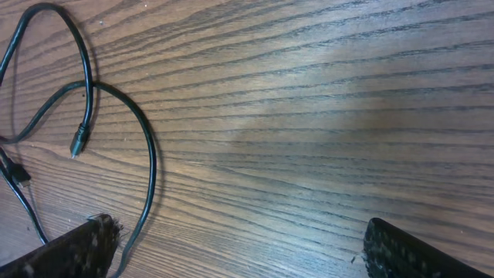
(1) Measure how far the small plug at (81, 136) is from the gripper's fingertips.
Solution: My estimate: 19.5cm.
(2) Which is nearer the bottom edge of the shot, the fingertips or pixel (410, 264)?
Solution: Pixel (410, 264) is nearer the bottom of the shot than the fingertips.
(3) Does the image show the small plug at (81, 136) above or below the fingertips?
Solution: The small plug at (81, 136) appears above the fingertips in the image.
